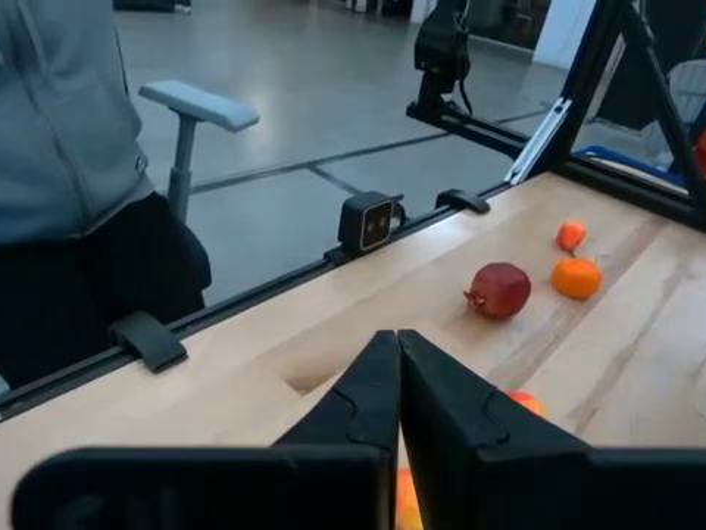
1. What's the depth to the point at 699,317?
0.45 m
2. Looking at this photo, is the point at 308,142 farther from the camera than the point at 134,326? Reply YES or NO.
YES
3. Checking: how far is the point at 359,134 from my camera right now?
3.28 m
